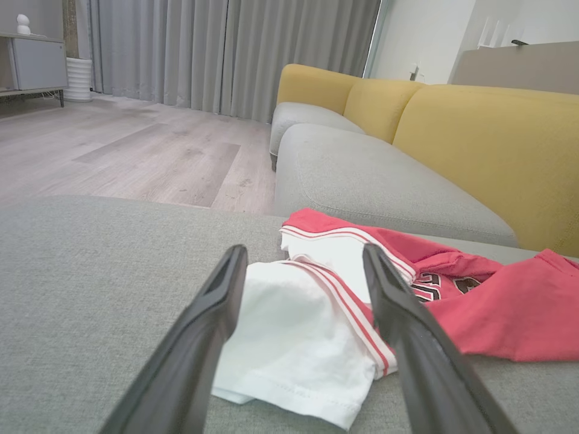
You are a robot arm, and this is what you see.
Does the camera see the spot at pixel column 87, row 68 from a shorter distance than the spot at pixel column 563, row 110? (yes/no) -> no
Estimate the camera's range to the spot at pixel column 213, row 145. -> 2.18 m
I'd like the distance from the camera to the spot at pixel column 531, row 61. -> 1.14 m
Depth of the spot at pixel column 478, row 27 from the viewer? -> 1.59 m
Is it the case that the spot at pixel column 11, row 367 is closer to the camera than the spot at pixel column 229, row 29? (yes/no) -> yes
Quick check: how far is the spot at pixel column 213, row 145 from the spot at pixel column 531, row 61? -> 1.85 m
